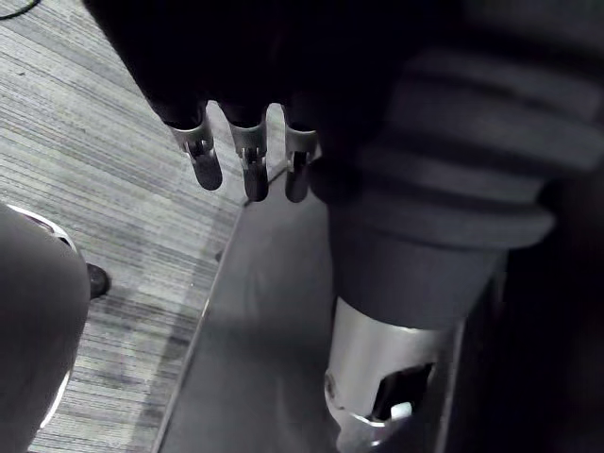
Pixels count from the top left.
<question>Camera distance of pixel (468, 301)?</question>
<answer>7.3 centimeters.</answer>
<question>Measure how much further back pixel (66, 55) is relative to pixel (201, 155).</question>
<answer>37.5 centimeters.</answer>
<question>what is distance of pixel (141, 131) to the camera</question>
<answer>55.9 centimeters.</answer>
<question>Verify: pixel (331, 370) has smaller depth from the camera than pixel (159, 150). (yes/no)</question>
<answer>Yes.</answer>
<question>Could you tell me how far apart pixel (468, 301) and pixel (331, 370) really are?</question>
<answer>5.4 centimeters.</answer>
